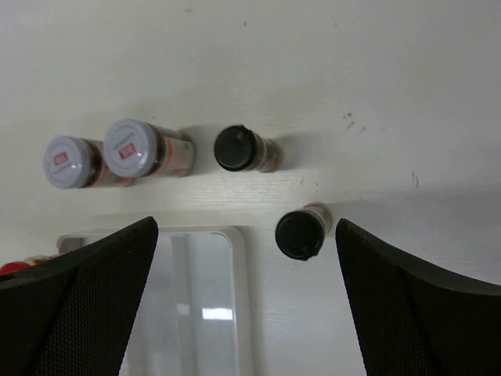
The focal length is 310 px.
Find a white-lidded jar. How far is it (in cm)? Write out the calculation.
Position in the image: (73, 164)
Edge pixels: (88, 139), (88, 186)
Size in the image = 186 - 139 = 47 px
True size ≈ 5.5 cm
Distance from the camera = focal length * true size / size in the image = 310 * 5.5 / 47 = 36.3 cm
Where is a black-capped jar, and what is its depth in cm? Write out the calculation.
Position in the image: (301, 231)
Edge pixels: (282, 218), (323, 239)
Size in the image = sqrt((323 - 282)^2 + (239 - 218)^2) = 46 px
True size ≈ 3.8 cm
Distance from the camera = focal length * true size / size in the image = 310 * 3.8 / 46 = 25.6 cm
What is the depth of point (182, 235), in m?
0.402
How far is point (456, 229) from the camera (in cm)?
30.5
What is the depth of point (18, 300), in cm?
6.4
